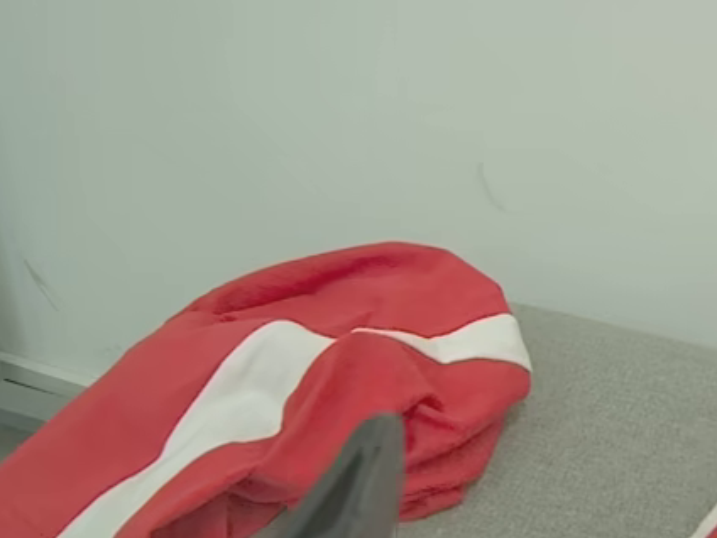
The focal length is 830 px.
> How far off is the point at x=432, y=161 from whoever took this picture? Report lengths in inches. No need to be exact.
25 inches
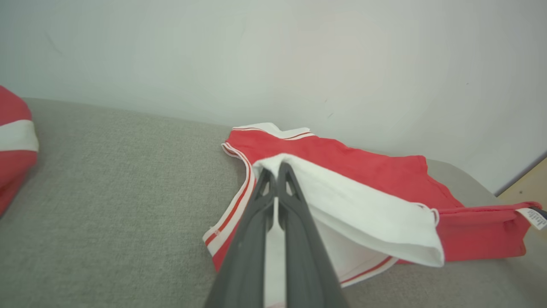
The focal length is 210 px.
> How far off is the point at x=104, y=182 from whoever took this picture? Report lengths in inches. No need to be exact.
7 inches
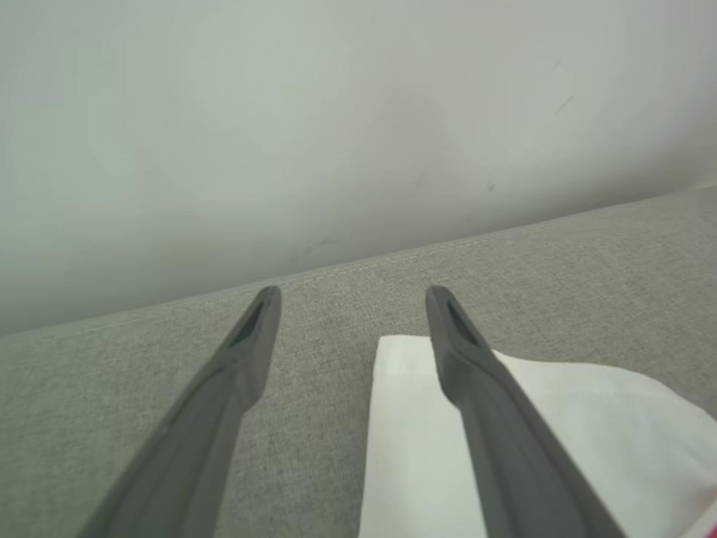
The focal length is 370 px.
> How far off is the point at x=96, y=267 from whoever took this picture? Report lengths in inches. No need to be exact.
9 inches
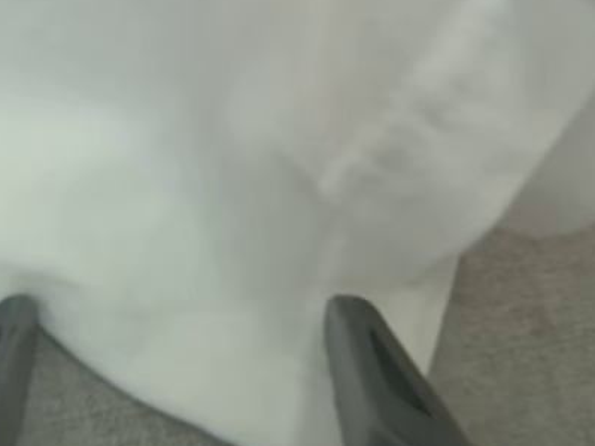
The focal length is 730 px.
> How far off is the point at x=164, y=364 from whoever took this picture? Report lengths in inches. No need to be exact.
4 inches
